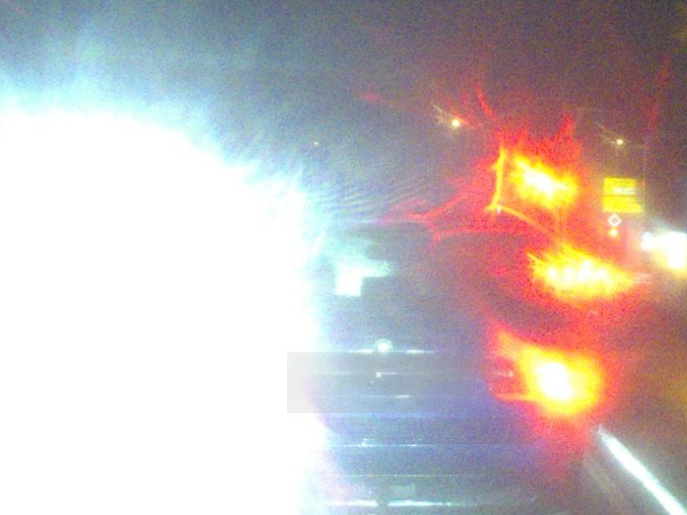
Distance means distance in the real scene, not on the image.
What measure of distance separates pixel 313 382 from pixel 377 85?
127 cm

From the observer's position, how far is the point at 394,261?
13001 millimetres

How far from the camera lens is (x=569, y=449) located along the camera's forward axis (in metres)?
13.0

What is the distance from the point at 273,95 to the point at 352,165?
1.48 ft

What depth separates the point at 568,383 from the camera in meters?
13.0

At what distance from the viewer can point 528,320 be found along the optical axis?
513 inches

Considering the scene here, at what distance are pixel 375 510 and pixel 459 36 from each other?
2005 millimetres

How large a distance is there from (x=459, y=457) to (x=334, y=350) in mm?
688

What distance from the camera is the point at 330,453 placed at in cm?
1293

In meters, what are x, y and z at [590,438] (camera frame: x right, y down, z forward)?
(1.04, 0.76, 12.99)

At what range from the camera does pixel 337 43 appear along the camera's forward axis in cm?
1313

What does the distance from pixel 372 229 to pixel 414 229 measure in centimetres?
19

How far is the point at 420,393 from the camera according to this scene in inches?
511

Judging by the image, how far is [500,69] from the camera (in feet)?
42.4

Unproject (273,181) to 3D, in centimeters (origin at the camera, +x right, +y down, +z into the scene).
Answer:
(-29, -32, 1300)

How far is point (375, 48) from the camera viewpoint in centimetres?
1293

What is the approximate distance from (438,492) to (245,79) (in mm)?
1897

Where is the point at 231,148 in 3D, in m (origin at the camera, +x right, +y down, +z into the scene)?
(-0.47, -0.45, 12.97)
